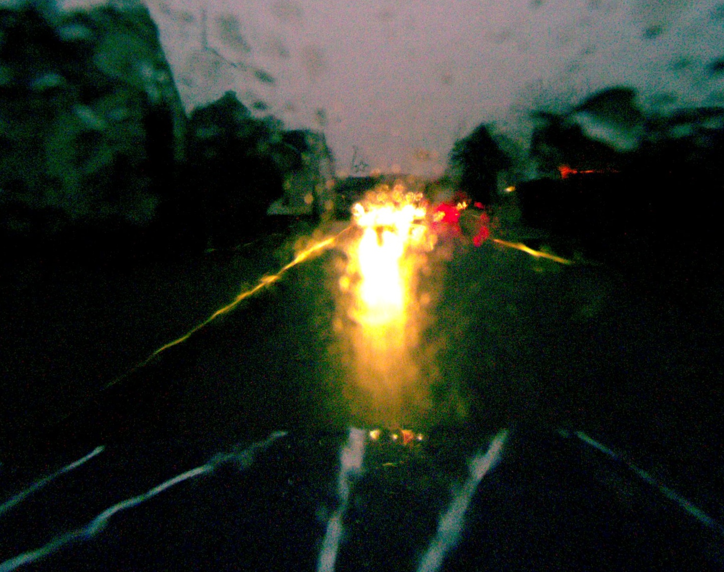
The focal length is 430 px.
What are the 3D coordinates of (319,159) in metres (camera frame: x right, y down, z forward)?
(-4.96, -14.75, 49.33)

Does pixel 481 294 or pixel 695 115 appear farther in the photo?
pixel 695 115

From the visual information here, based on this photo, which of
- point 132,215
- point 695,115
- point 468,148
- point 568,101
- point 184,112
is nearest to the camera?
point 132,215

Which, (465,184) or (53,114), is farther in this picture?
(465,184)

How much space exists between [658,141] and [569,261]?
32384 mm

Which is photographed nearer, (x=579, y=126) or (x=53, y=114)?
(x=53, y=114)

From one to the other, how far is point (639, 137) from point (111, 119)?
4007 cm

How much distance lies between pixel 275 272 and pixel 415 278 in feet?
12.6

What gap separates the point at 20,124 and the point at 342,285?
36.3 ft

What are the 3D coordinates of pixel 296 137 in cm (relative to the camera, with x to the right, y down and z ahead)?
(-782, -1767, 4967)

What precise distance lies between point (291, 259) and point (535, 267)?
7184mm

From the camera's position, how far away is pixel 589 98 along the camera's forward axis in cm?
2922

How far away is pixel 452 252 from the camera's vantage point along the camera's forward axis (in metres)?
16.0

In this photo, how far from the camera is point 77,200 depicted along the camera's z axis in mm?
13729

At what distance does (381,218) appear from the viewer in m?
30.1

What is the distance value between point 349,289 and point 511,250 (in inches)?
392

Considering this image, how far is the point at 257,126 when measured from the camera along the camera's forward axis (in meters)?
33.8

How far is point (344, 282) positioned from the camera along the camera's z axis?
10.2 m

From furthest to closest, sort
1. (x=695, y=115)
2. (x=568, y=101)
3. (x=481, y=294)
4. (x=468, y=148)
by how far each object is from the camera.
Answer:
(x=468, y=148)
(x=695, y=115)
(x=568, y=101)
(x=481, y=294)

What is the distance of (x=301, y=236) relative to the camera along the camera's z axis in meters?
24.1

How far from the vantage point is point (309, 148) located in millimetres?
47389

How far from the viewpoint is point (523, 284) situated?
9.85 m

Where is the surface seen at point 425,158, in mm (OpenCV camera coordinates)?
(6386, -12710, 41996)
